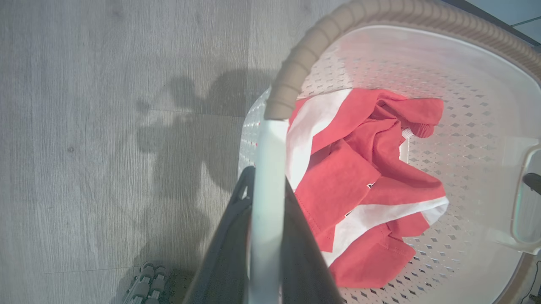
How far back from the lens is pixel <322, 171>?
Around 198 mm.
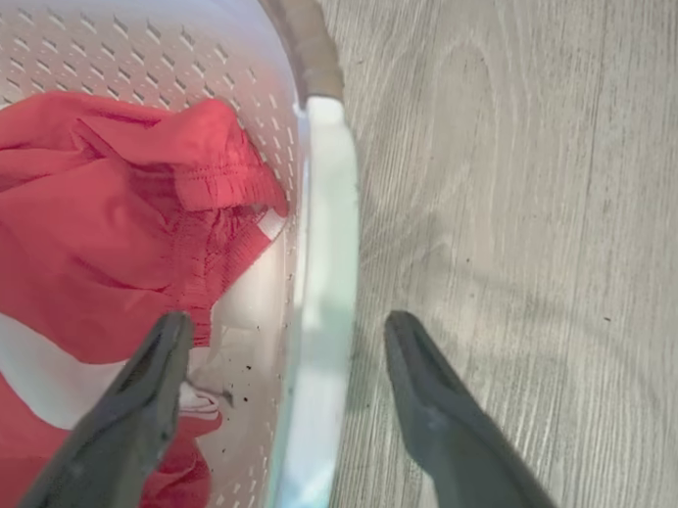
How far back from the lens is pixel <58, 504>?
Around 61 mm.
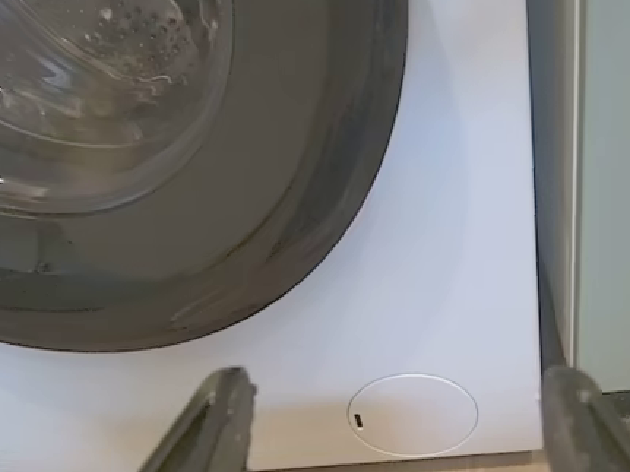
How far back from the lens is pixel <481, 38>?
Around 418 mm.
